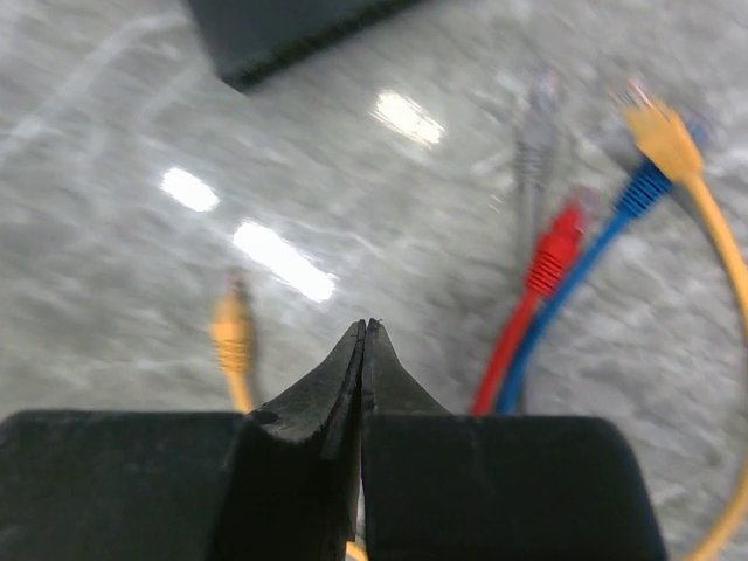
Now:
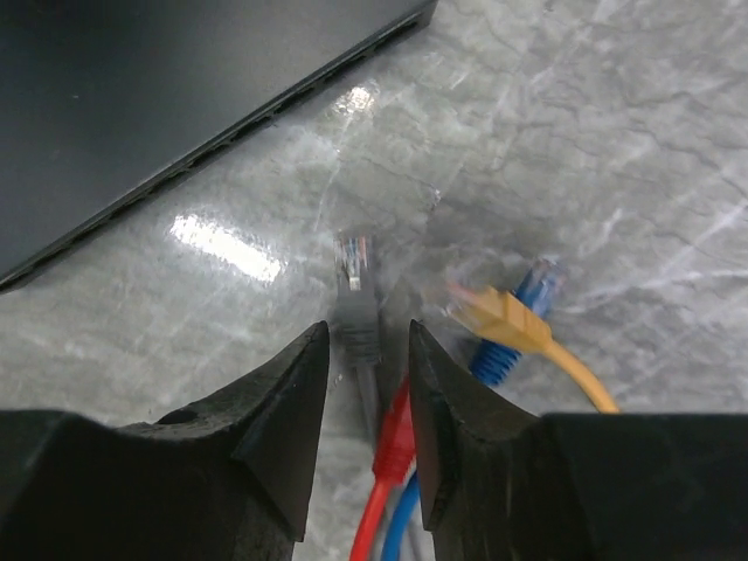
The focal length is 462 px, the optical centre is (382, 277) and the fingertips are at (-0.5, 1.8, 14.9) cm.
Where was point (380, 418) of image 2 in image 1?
[536, 236]
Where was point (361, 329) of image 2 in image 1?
[533, 147]
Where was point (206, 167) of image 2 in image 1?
[415, 9]
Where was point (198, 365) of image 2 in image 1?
[375, 181]
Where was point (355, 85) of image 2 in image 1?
out of view
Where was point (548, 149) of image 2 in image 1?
[707, 20]
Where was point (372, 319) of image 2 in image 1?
[544, 142]
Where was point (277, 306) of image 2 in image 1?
[453, 136]
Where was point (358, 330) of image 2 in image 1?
[531, 147]
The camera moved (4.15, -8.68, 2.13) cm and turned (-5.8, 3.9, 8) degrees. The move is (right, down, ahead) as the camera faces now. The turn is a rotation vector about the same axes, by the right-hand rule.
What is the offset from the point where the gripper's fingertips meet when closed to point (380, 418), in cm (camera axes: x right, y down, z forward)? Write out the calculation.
Same point in image 1: (536, 236)
Lens distortion: small
Without the rotation = (536, 236) rotated by (5.8, -3.9, -8) degrees = (494, 171)
Shift in y = 171 − 418 = -247 px
Pixels from centre = 171 − 277 = -106 px
Depth = (focal length × move down − pixels from centre × move ahead) / shift = (462 × (-8.68) − (-106) × 2.13) / (-247) = (-4010.16 − (-225.78)) / (-247) = -3784.38 / (-247) = 15.3 cm
Right of the camera = (x − centre x) × depth / focal length = (380 − 382) × 15.3 / 462 = -0.1 cm
Down from the camera = (y − centre y) × depth / focal length = (418 − 277) × 15.3 / 462 = 4.7 cm
Offset = (right, down, depth) − fingertips = (-0.1, 4.7, 15.3) − (-0.5, 1.8, 14.9) = (0.4, 2.9, 0.4) cm
Would closing now pinch that exact spot? no
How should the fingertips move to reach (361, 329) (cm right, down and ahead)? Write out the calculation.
Same point in image 1: (533, 147)
Lens distortion: small
Without the rotation = (533, 147) rotated by (5.8, -3.9, -8) degrees = (481, 80)
Shift in y = 80 − 329 = -249 px
Pixels from centre = 80 − 277 = -197 px
Depth = (focal length × move down − pixels from centre × move ahead) / shift = (462 × (-8.68) − (-197) × 2.13) / (-249) = (-4010.16 − (-419.61)) / (-249) = -3590.55 / (-249) = 14.4 cm
Right of the camera = (x − centre x) × depth / focal length = (361 − 382) × 14.4 / 462 = -0.7 cm
Down from the camera = (y − centre y) × depth / focal length = (329 − 277) × 14.4 / 462 = 1.6 cm
Offset = (right, down, depth) − fingertips = (-0.7, 1.6, 14.4) − (-0.5, 1.8, 14.9) = (-0.2, -0.2, -0.5) cm
Would closing now pinch that exact spot? yes
